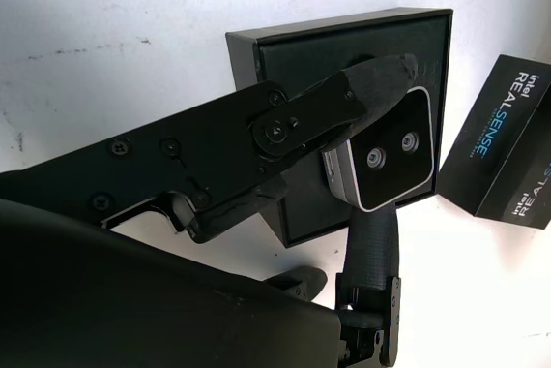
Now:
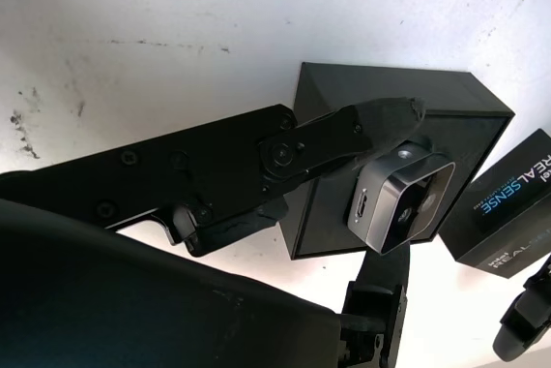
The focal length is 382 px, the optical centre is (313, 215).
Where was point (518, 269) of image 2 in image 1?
[550, 212]
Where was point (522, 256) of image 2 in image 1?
[545, 193]
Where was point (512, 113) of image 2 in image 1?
[450, 11]
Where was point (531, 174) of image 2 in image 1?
[511, 97]
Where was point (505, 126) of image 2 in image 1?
[449, 29]
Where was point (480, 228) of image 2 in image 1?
[485, 171]
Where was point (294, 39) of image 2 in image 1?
[211, 15]
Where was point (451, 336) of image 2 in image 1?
[520, 334]
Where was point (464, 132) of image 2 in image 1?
[409, 44]
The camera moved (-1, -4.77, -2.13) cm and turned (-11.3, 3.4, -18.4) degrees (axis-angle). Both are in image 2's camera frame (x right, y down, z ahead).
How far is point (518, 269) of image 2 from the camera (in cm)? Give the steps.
Match in image 1: (550, 212)
Lens distortion: small
Corrected for the turn = (550, 212) rotated by (11.3, -3.4, 18.4) degrees = (521, 208)
Shift in y = 208 − 269 = -61 px
Pixels from centre = 208 − 215 = -7 px
Depth = (focal length × move down − pixels from centre × move ahead) ÷ shift = (382 × (-4.77) − (-7) × (-2.13)) ÷ (-61) = (-1822.14 − 14.91) ÷ (-61) = -1837.05 ÷ (-61) = 30.1 cm
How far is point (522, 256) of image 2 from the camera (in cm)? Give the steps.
Match in image 1: (545, 193)
Lens distortion: small
Corrected for the turn = (545, 193) rotated by (11.3, -3.4, 18.4) degrees = (525, 189)
Shift in y = 189 − 256 = -67 px
Pixels from centre = 189 − 215 = -26 px
Depth = (focal length × move down − pixels from centre × move ahead) ÷ shift = (382 × (-4.77) − (-26) × (-2.13)) ÷ (-67) = (-1822.14 − 55.38) ÷ (-67) = -1877.52 ÷ (-67) = 28.0 cm
